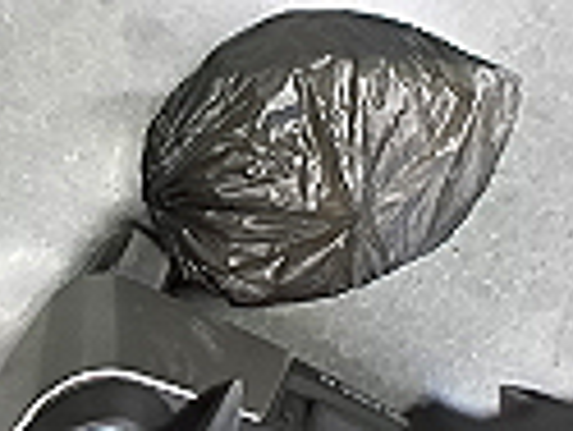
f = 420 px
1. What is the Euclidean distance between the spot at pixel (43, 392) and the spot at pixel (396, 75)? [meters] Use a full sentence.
Measured in 3D, the distance from the spot at pixel (43, 392) to the spot at pixel (396, 75) is 0.347 m.
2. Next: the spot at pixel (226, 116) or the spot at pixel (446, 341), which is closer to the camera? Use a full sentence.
Between the spot at pixel (226, 116) and the spot at pixel (446, 341), the one more in the foreground is the spot at pixel (226, 116).
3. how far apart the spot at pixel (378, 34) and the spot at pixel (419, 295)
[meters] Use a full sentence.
The distance separating the spot at pixel (378, 34) and the spot at pixel (419, 295) is roughly 0.450 m.
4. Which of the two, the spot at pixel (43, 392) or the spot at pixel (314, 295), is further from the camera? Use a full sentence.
When the spot at pixel (43, 392) and the spot at pixel (314, 295) are compared by camera distance, the farther is the spot at pixel (314, 295).
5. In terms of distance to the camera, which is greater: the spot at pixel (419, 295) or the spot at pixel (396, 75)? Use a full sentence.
Seen from the camera, of the spot at pixel (419, 295) and the spot at pixel (396, 75) the further one is the spot at pixel (419, 295).
